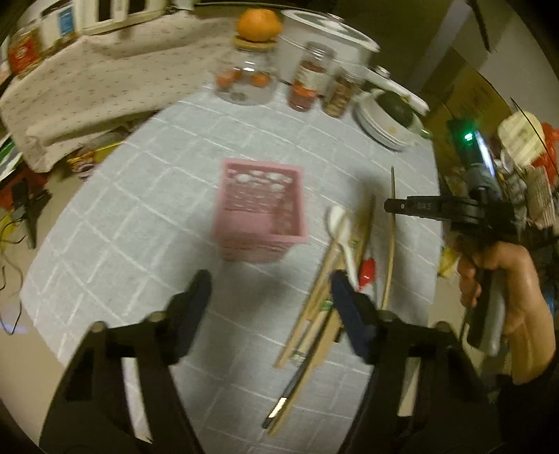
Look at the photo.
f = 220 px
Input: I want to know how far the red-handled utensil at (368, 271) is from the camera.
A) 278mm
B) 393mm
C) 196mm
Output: A
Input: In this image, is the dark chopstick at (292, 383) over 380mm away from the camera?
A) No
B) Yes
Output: A
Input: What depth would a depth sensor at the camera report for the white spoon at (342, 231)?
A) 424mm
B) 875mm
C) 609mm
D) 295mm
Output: D
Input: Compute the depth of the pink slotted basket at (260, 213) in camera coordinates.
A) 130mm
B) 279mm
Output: B
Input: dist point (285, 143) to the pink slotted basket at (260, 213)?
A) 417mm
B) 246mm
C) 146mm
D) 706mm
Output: C
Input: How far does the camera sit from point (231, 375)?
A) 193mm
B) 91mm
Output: A
